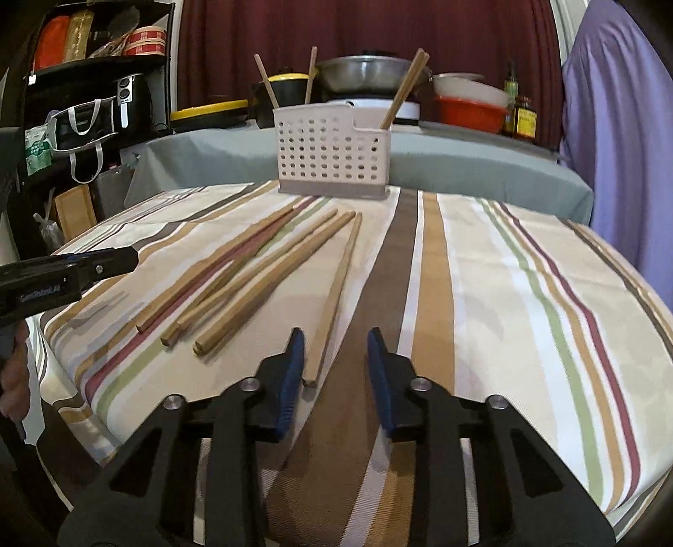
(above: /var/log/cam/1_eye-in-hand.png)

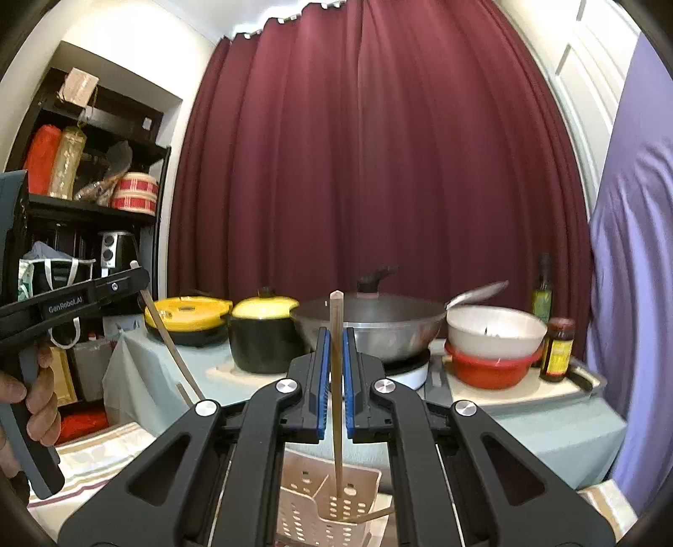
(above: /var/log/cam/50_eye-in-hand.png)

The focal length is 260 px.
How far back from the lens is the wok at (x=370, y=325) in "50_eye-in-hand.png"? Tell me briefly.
Somewhere near 39.2 cm.
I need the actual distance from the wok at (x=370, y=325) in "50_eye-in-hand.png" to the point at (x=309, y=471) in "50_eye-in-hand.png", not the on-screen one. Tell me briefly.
Around 23.3 cm, point to point.
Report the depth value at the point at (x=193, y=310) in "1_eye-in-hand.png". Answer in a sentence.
That's 14.7 cm.
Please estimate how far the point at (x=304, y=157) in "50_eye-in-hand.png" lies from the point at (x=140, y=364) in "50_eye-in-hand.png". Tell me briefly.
Around 91.4 cm, point to point.
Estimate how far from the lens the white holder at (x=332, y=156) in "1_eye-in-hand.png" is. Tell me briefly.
Approximately 35.7 cm.
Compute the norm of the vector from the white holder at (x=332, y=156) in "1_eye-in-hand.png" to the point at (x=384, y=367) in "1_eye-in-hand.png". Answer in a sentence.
That's roughly 33.8 cm.
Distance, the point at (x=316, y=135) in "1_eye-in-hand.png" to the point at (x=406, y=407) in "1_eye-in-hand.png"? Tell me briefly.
Best guess: 37.1 cm.
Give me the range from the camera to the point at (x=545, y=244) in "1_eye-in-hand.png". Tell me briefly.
About 24.7 cm from the camera.
